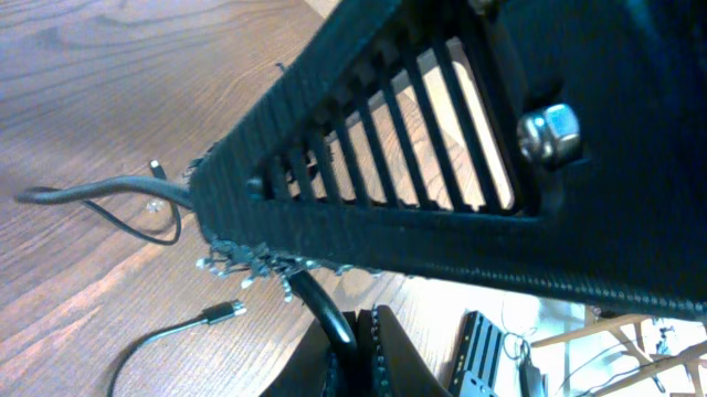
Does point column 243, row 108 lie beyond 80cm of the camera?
no

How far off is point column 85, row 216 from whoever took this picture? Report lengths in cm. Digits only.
35.2

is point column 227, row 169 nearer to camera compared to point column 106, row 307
yes

